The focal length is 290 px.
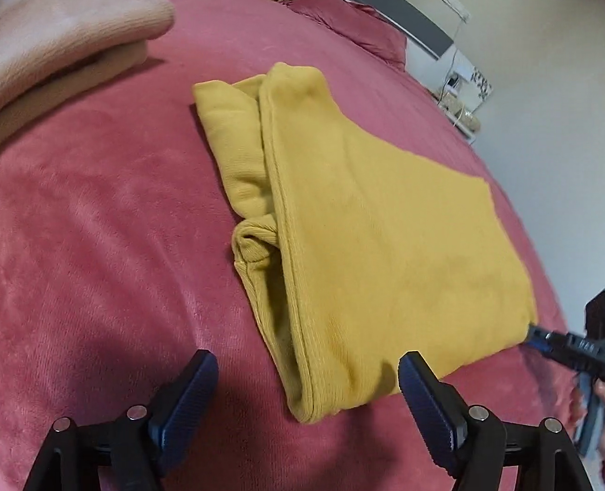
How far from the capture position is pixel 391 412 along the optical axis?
0.140m

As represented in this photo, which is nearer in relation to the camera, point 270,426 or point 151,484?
point 151,484

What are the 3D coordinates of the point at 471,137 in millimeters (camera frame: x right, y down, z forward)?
(1204, -814, 1724)

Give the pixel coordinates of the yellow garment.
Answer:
(378, 241)

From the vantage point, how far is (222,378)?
0.367 ft

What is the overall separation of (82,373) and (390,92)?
76.7cm

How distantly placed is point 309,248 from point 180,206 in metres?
0.078

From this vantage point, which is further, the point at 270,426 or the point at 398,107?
the point at 398,107

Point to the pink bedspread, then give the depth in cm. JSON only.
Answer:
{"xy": [74, 241], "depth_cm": 10.9}

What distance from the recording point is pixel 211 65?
0.270 meters

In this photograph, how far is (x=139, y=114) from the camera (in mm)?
175

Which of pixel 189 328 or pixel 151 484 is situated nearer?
pixel 151 484

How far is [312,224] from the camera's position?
14.7 centimetres

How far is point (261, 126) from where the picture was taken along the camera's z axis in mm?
167

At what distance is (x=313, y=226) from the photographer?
147 mm

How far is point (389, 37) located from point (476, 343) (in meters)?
1.633

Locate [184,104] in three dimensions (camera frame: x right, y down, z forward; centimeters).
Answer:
(-9.7, -12.0, 20.6)

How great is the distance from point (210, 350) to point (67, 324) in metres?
0.067

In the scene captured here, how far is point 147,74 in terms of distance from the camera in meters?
0.208
